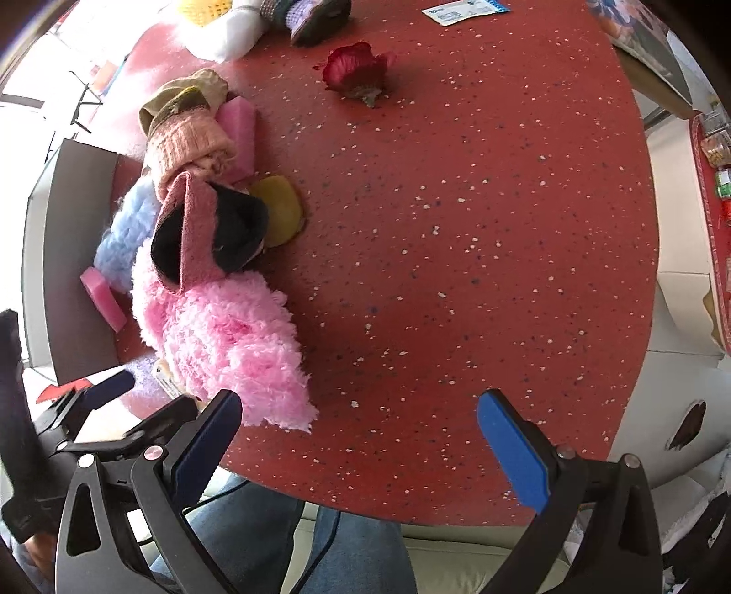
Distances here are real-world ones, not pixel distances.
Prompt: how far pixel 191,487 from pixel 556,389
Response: 20.7 centimeters

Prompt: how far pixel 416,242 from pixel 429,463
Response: 15.0 centimeters

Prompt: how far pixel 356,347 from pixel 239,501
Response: 32.3 centimeters

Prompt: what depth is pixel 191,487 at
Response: 6.1 centimeters

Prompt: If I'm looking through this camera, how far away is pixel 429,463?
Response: 17.5 centimeters

